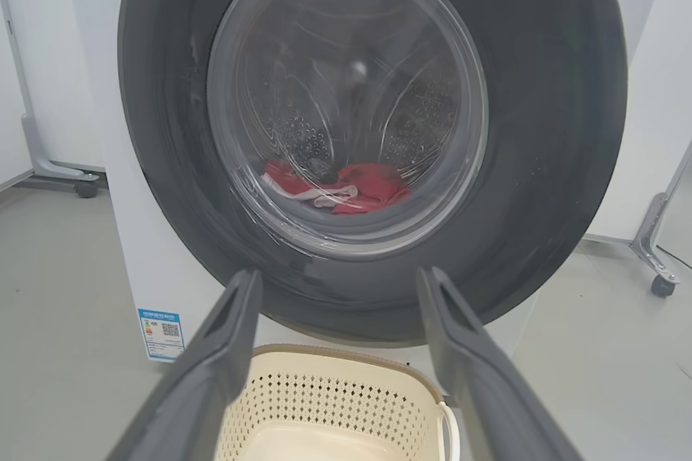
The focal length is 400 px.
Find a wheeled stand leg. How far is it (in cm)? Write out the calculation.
Position in the image: (643, 244)
Endpoints: (647, 212), (659, 296)
Apparent size = √((659 - 647)² + (296 - 212)²) = 85 px
True size ≈ 24.3 cm
Depth = focal length × true size / apparent size = 400 × 24.3 / 85 = 114.4 cm
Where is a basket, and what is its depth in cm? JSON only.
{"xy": [338, 440], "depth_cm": 60.1}
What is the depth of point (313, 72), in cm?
48.3
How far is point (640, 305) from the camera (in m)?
1.02
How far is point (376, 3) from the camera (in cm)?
41.4
